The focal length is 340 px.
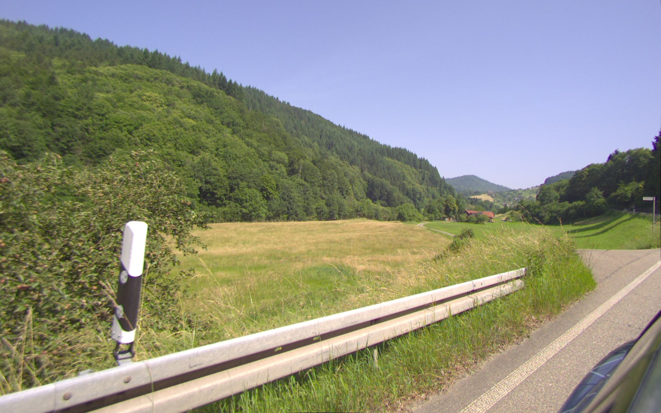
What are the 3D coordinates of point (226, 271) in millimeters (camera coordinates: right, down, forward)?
(-11365, 7567, 39023)

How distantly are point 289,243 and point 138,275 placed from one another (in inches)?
1291

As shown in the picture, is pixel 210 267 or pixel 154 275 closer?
pixel 154 275

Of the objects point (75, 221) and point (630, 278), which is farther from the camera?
point (630, 278)

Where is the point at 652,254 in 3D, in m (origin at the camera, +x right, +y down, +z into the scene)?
(10.50, 1.62, 10.99)

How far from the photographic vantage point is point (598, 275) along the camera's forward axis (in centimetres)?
752

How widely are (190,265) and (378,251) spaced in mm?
35148

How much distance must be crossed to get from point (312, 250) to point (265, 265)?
14.6m

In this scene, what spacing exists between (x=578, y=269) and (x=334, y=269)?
36.6 metres

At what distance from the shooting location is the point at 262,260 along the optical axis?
45.7 m

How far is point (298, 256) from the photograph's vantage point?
5043cm

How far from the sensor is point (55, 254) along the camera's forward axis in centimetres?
488

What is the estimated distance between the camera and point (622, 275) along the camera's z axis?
7.57 m

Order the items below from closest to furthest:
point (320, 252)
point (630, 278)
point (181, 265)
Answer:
point (630, 278)
point (181, 265)
point (320, 252)

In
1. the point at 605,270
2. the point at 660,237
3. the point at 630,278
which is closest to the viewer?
the point at 630,278

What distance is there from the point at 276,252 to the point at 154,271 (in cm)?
2019

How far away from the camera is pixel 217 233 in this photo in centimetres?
7892

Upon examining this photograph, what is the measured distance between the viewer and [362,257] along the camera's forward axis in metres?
54.4

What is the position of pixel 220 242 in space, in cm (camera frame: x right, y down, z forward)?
(-2005, 730, 6513)

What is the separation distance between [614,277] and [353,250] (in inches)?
2105

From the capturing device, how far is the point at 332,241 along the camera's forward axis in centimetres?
7027

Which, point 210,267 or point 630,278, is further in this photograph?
point 210,267

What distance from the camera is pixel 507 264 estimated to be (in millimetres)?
7533
